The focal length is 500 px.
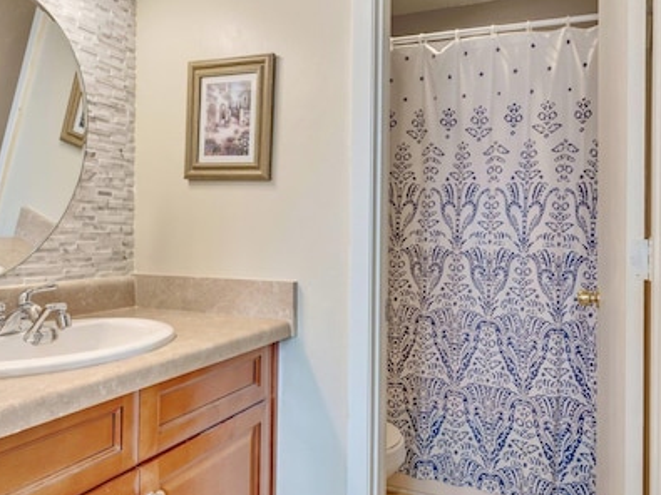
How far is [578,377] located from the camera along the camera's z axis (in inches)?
75.0

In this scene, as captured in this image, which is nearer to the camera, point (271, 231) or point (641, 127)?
point (641, 127)

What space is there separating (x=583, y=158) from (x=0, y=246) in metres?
1.92

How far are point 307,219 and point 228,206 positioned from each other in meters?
0.26

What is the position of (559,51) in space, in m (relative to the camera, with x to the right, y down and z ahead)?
(0.91, -0.78, 1.89)

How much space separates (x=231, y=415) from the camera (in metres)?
1.24

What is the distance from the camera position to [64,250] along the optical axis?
145 cm

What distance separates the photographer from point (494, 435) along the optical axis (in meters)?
2.06

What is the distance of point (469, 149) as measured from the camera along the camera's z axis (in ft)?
6.79

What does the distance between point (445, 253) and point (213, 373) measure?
1251 millimetres

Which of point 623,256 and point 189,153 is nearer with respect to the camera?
point 623,256

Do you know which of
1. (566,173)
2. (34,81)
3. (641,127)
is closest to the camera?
(641,127)

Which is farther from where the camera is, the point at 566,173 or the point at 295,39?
the point at 566,173

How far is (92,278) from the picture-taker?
1512mm

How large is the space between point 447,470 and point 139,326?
153cm

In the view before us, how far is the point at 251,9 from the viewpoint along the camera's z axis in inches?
56.7

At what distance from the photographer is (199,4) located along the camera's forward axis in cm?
152

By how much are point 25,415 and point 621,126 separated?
1.34m

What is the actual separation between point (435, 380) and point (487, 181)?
0.89 metres

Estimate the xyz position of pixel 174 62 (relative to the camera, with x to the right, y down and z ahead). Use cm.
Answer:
(-47, -57, 156)

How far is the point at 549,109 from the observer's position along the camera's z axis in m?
1.91

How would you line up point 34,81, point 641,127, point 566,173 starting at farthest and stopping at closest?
point 566,173, point 34,81, point 641,127

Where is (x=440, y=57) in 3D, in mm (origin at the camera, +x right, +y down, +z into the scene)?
(485, -827, 2117)
